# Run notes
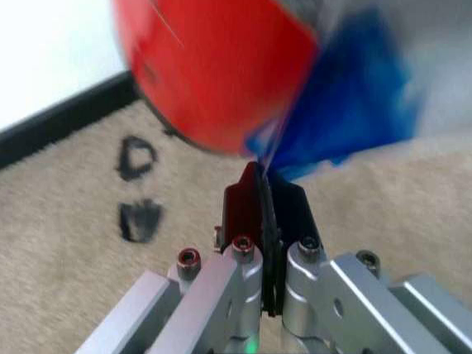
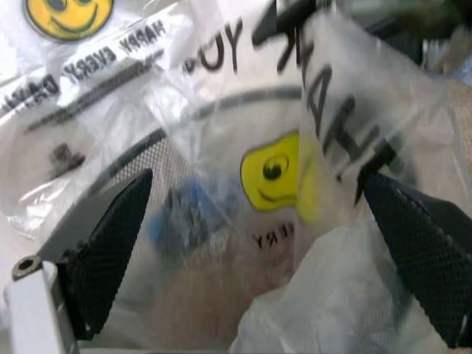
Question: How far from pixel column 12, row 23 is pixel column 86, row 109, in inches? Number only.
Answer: 3.7

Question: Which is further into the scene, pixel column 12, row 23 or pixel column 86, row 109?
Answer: pixel column 86, row 109

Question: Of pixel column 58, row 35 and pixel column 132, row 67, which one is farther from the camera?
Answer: pixel column 132, row 67

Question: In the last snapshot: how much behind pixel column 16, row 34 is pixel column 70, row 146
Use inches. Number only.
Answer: 1.9

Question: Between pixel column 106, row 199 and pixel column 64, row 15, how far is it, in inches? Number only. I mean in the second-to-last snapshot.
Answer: 7.7

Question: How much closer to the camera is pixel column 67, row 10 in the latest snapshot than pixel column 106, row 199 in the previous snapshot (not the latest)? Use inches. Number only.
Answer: 3.3

